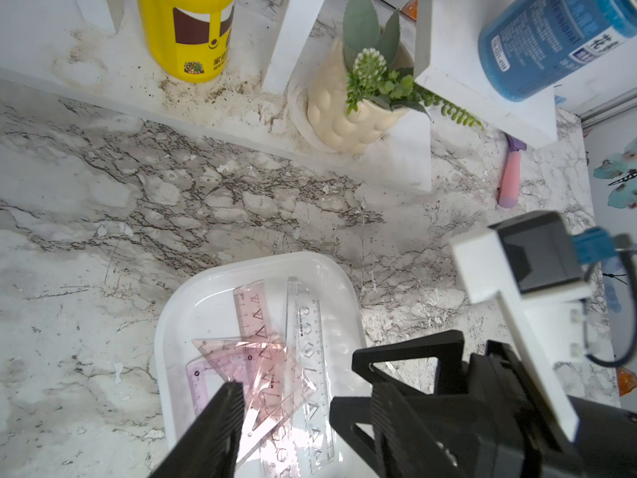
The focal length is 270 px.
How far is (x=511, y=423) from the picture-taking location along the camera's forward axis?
0.389ft

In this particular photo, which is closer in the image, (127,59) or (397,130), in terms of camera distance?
(127,59)

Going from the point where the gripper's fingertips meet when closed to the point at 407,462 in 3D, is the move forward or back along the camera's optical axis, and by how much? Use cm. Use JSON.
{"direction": "back", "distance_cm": 3.0}

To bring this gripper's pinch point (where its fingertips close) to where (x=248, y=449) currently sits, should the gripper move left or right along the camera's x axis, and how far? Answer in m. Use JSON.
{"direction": "left", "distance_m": 0.058}

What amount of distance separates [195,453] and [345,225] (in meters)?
0.285

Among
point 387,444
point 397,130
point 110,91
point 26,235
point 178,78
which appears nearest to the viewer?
point 387,444

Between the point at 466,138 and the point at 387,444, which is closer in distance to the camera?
the point at 387,444

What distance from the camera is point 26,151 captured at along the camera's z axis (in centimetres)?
21.1

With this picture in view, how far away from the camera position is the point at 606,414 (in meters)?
0.133

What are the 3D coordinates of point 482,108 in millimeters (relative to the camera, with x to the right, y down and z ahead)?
(129, -97, 220)

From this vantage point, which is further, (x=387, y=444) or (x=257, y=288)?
(x=257, y=288)

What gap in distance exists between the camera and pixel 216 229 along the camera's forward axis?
26.6 cm

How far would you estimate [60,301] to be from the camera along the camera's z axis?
0.204 metres

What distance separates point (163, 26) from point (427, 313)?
39.5 cm

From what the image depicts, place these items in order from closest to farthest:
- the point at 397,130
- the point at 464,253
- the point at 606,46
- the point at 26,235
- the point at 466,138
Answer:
the point at 464,253 < the point at 606,46 < the point at 26,235 < the point at 397,130 < the point at 466,138

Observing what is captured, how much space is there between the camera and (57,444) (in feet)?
0.618

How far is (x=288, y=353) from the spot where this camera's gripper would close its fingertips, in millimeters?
176

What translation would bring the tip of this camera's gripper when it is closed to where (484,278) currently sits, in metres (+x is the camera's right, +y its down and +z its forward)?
(0.074, -0.036, 0.022)

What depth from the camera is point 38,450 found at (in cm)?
18.4

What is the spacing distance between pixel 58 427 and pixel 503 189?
0.616 metres

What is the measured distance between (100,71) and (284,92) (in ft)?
0.568

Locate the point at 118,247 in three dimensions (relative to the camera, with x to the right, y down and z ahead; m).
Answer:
(-0.177, 0.007, 0.228)

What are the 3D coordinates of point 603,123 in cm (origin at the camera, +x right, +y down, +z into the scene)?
(65.5, -25.0, 65.3)

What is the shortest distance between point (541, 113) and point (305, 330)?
279 mm

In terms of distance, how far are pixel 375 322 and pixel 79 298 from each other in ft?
0.965

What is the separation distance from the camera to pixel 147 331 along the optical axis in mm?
225

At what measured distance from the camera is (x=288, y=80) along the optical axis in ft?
0.922
